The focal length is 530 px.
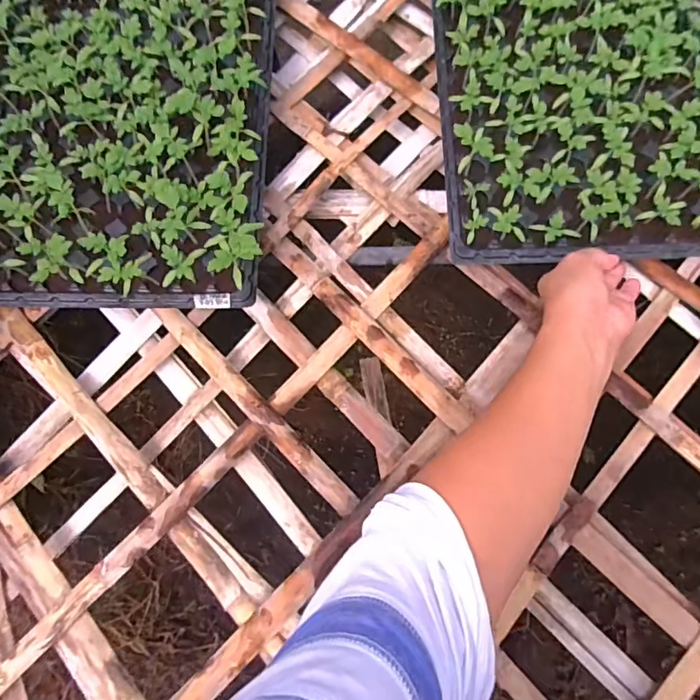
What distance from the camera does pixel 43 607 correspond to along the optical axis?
1.802ft

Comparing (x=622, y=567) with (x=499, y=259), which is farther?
(x=499, y=259)

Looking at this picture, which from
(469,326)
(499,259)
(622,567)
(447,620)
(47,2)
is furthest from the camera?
(469,326)

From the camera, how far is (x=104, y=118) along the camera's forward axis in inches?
22.07

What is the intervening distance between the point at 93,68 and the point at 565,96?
51.3 centimetres

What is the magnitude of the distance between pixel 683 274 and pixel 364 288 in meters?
0.360

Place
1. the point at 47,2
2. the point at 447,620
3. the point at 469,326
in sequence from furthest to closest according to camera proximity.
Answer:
the point at 469,326
the point at 47,2
the point at 447,620

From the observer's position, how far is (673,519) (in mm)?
1332

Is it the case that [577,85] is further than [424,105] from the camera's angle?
No

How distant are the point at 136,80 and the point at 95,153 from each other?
0.316 ft

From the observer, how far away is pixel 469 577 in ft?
1.021

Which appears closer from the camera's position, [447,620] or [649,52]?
[447,620]

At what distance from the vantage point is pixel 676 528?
133.0 centimetres

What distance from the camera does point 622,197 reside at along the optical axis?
0.516 meters

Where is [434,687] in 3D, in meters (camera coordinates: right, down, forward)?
(0.040, 0.157, 0.258)

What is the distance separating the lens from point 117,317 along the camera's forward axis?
60.5cm

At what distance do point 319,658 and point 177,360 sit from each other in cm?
41.2

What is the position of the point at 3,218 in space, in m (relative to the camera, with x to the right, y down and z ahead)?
(-0.348, -0.134, 0.529)

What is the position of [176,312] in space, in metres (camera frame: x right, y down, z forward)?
(-0.193, -0.044, 0.590)

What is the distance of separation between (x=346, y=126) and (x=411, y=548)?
21.14 inches

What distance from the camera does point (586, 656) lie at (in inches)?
19.67

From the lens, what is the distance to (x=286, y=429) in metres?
0.552

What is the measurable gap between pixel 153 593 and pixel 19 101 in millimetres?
1094
